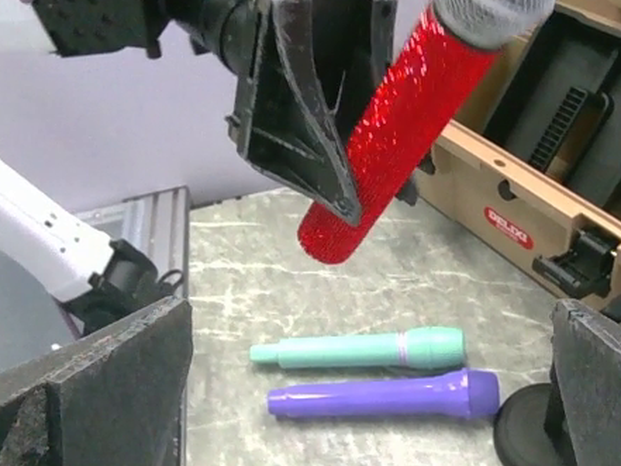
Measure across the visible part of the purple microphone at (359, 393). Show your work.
Actual size ≈ 23.2 cm
Opposite edges: (269, 393), (499, 393)
Size in pixels = 499 − 269 = 230 px
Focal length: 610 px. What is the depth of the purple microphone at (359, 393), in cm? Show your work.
Depth = focal length × actual size / size in pixels = 610 × 23.2 / 230 = 61.5 cm
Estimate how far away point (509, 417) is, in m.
0.595
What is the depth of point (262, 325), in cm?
72.7
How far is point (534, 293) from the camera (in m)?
0.723
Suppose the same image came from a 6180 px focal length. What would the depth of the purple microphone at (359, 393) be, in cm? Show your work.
Depth = focal length × actual size / size in pixels = 6180 × 23.2 / 230 = 623.4 cm
